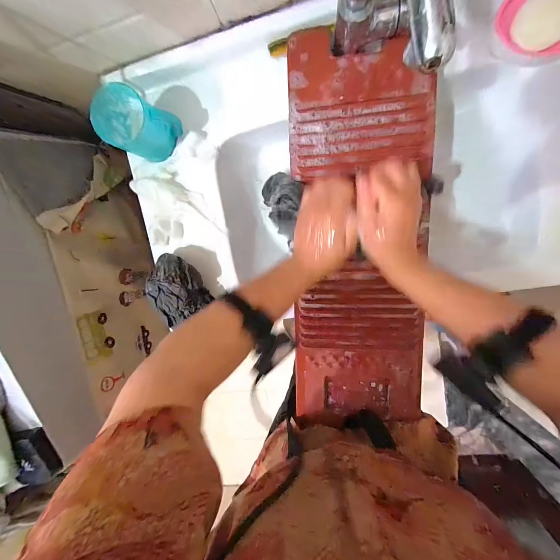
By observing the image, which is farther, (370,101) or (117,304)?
(117,304)

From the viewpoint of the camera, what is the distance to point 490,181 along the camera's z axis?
419mm

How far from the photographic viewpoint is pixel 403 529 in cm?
18.7

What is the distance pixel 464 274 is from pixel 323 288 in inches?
10.37

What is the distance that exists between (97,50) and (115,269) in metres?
0.350

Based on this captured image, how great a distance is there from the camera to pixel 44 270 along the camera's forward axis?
396mm

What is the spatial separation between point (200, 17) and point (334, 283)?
16.68 inches

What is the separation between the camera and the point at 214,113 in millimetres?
430

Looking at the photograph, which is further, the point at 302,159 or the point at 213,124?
the point at 213,124

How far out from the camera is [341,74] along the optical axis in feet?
1.171

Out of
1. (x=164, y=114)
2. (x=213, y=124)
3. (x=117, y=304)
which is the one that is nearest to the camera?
(x=164, y=114)

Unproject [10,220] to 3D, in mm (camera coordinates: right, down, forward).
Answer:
(-383, -85, 358)

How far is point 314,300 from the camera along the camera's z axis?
1.348 ft

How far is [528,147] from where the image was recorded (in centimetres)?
37.5

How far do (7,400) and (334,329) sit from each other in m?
0.490

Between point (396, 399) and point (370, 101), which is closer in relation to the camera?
point (370, 101)

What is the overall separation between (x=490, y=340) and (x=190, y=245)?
446 millimetres

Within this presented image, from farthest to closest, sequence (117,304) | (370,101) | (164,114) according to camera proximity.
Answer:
(117,304), (164,114), (370,101)

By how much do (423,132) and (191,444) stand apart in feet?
1.493

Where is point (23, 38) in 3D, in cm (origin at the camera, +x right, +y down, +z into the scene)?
(-35.6, -33.6, 35.0)

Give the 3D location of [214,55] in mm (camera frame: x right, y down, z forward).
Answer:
(-102, -348, 391)

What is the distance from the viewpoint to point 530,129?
369mm

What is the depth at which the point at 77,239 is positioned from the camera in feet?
1.440
